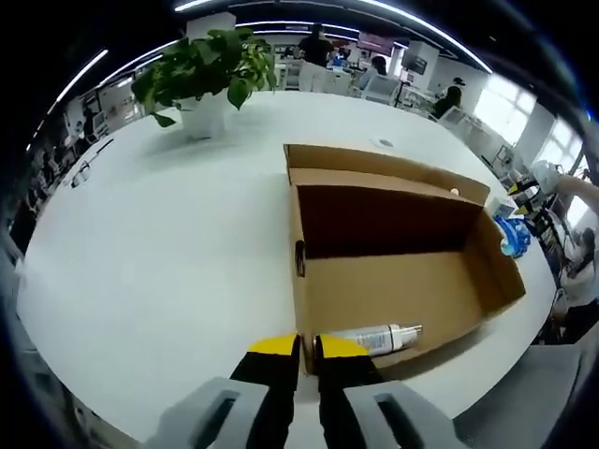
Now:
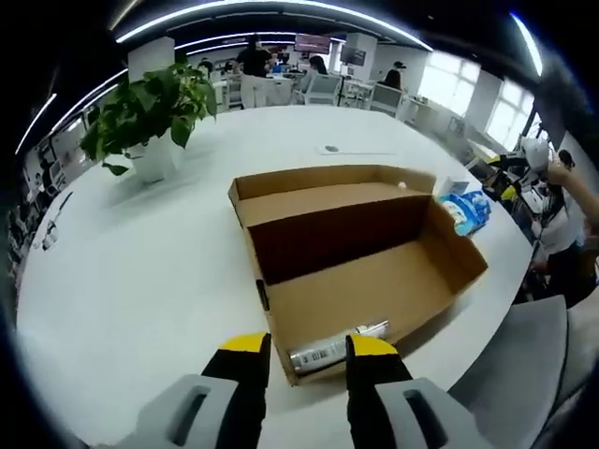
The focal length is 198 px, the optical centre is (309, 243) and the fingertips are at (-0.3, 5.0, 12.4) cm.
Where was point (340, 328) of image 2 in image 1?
[372, 322]
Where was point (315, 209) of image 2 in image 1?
[368, 185]
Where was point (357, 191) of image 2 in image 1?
[410, 185]
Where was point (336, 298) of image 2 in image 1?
[374, 288]
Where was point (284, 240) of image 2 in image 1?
[332, 211]
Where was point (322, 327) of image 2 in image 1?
[354, 316]
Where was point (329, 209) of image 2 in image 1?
[383, 189]
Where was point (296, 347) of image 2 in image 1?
[323, 329]
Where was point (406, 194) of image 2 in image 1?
[459, 198]
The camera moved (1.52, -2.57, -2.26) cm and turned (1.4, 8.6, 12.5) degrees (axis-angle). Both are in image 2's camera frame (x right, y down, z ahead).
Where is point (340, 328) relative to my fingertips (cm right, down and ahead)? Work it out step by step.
Match in image 1: (372, 322)
Lens distortion: too large to triangulate
Depth by eye ≈ 22.2 cm
Right of the camera ≈ 3.9 cm
Down from the camera ≈ 10.3 cm
From the fingertips = (right, down, depth) - fingertips = (3.9, 10.3, 22.2) - (-0.3, 5.0, 12.4) = (4.2, 5.3, 9.8) cm
Is that point where the fingertips would close? no
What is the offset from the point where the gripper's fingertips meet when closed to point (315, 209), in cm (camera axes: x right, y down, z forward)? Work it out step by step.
Match in image 1: (368, 185)
Lens distortion: too large to triangulate
Depth by eye ≈ 22.2 cm
Right of the camera ≈ 0.8 cm
Down from the camera ≈ -3.9 cm
From the fingertips = (right, down, depth) - fingertips = (0.8, -3.9, 22.2) - (-0.3, 5.0, 12.4) = (1.1, -8.9, 9.8) cm
Is that point where the fingertips would close? no
